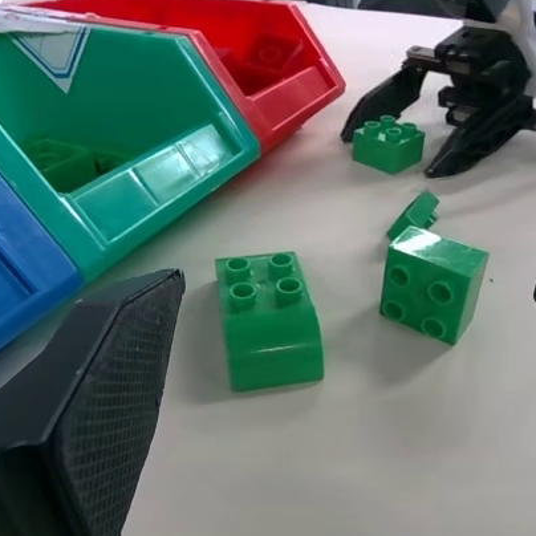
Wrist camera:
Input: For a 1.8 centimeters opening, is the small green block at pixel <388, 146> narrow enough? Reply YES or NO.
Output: NO
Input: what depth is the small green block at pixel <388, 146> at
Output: 11.9 inches
